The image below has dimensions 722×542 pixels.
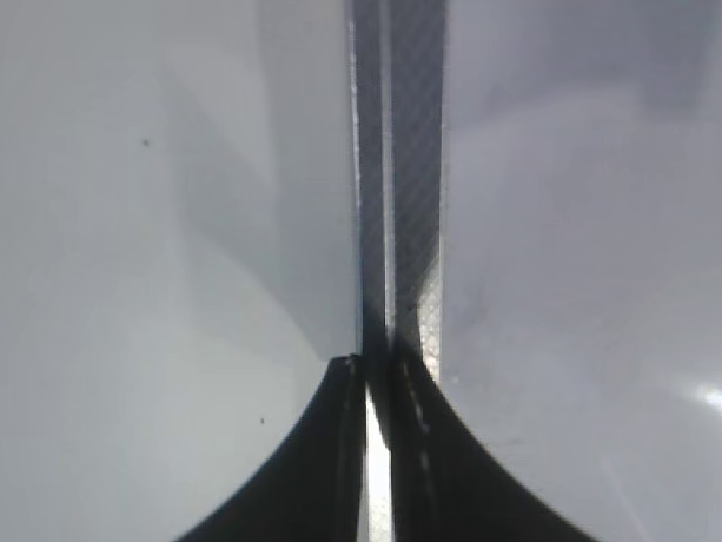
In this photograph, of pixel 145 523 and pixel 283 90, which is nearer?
pixel 283 90

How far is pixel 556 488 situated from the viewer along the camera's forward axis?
5.33 inches

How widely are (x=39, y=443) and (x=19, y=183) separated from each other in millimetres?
61

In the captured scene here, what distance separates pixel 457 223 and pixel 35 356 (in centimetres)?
9.3

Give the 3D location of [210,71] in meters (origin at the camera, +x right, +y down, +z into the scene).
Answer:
(-0.027, -0.036, 0.104)

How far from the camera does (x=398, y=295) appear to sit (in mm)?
111

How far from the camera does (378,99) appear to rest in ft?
0.319

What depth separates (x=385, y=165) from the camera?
10.1 cm

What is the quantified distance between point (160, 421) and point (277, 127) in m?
0.073

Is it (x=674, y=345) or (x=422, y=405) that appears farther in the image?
(x=674, y=345)

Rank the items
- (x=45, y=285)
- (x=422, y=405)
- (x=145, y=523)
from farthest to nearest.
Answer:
1. (x=145, y=523)
2. (x=45, y=285)
3. (x=422, y=405)

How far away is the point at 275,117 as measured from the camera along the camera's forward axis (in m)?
0.104

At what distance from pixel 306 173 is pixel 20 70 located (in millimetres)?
53

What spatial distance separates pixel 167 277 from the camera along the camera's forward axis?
0.119 meters

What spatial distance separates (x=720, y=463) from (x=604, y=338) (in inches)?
1.89

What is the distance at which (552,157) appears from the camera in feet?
0.337

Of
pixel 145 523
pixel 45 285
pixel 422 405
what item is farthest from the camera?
pixel 145 523

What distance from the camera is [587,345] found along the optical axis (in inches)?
4.68

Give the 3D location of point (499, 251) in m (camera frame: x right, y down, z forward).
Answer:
(0.026, -0.004, 0.109)

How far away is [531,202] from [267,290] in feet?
0.183

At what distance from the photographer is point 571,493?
13.6 cm

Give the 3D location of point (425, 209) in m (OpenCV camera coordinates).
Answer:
(0.012, -0.011, 0.105)

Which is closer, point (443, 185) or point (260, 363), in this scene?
point (443, 185)
